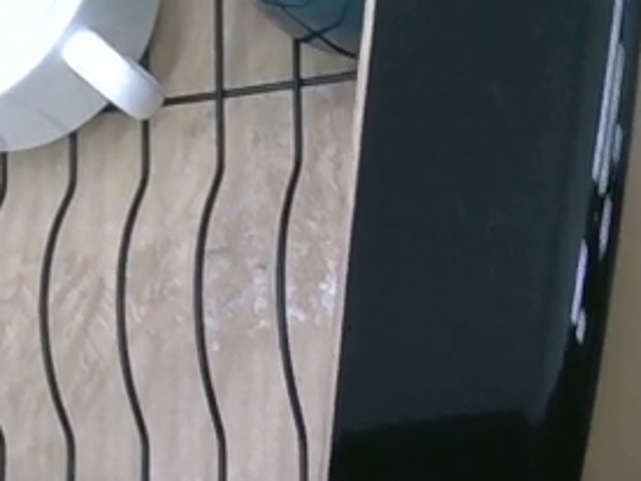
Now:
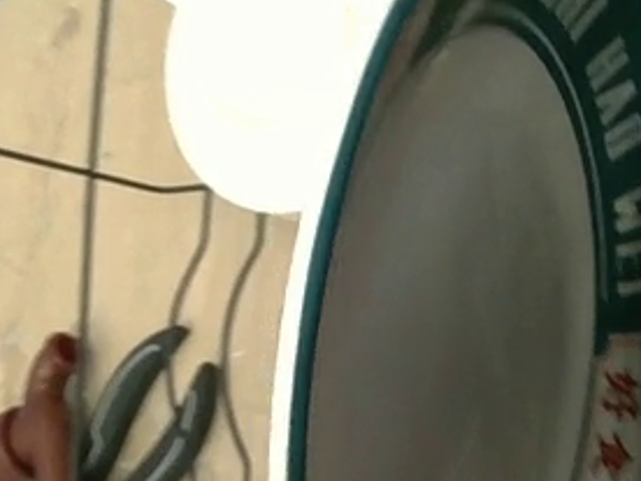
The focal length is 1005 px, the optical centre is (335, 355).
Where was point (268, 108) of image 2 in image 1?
out of view
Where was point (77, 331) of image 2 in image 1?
out of view
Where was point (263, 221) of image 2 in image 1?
out of view
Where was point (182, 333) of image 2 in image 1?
out of view
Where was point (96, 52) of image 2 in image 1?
out of view
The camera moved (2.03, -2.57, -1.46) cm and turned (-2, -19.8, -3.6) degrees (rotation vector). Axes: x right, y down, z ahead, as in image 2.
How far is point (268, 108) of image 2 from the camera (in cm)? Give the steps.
Match in image 1: out of view, so can't triangulate
Depth ≈ 30.9 cm
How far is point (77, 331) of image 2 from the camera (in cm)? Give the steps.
Match in image 1: out of view, so can't triangulate
Depth ≈ 47.4 cm
